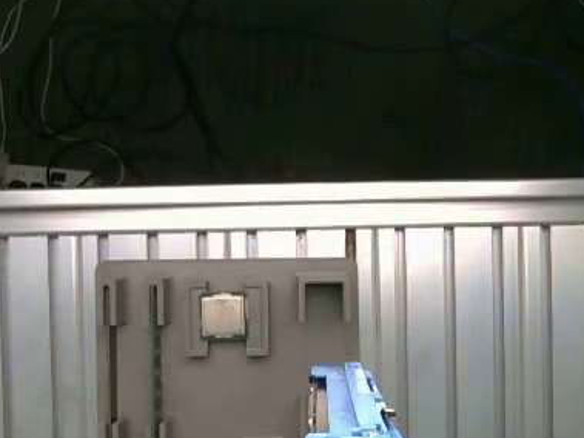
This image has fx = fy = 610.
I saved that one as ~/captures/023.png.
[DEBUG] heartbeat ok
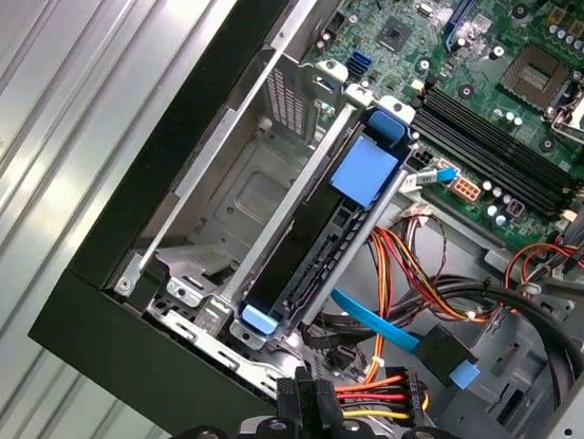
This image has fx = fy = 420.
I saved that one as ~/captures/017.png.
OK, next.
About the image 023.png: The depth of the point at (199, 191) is 495 mm.
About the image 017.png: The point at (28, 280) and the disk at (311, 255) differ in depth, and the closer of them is the disk at (311, 255).
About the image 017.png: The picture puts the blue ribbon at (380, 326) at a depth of 228 mm.
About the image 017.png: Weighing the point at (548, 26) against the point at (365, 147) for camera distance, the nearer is the point at (365, 147).
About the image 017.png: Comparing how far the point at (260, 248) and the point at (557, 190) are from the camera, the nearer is the point at (260, 248).
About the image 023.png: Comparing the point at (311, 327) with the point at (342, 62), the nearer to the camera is the point at (311, 327).
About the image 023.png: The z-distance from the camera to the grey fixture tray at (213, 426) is 472 mm.
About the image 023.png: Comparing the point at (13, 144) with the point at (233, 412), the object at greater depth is the point at (13, 144).
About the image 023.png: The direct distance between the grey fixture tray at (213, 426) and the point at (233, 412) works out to 19 mm.
